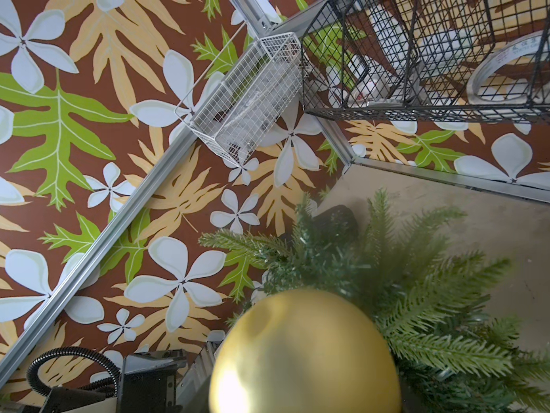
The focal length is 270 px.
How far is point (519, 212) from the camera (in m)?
0.471
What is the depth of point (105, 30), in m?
0.510
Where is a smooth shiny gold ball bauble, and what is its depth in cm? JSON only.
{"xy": [304, 397], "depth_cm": 6.9}
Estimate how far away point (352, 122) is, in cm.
74.4
